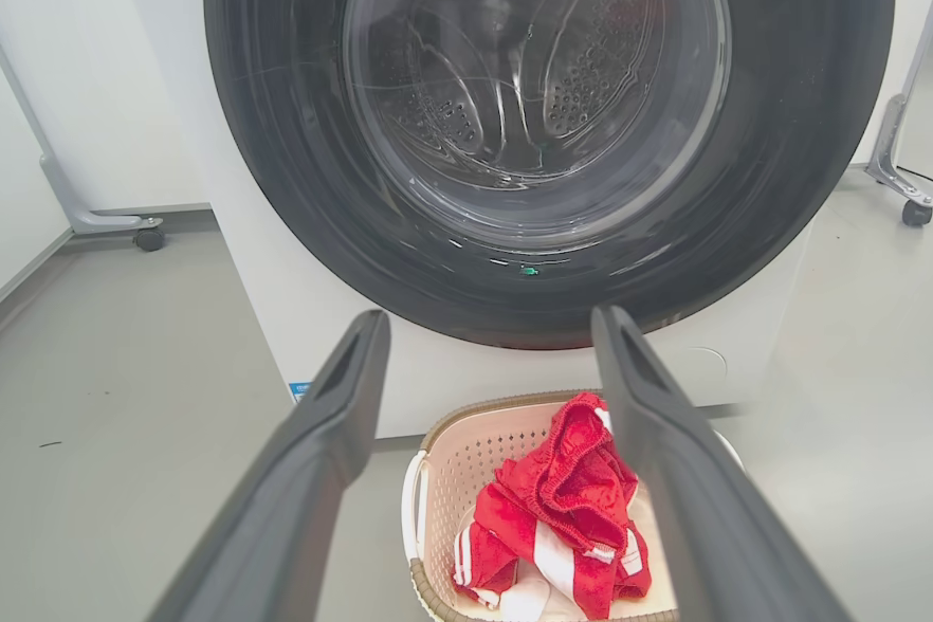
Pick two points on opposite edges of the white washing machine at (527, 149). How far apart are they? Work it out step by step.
True size ≈ 51.6 cm
Opposite edges: (193, 149), (853, 149)
Apparent size = 853 - 193 = 660 px
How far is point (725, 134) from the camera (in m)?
0.425
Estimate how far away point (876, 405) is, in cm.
66.2
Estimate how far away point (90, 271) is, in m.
1.056
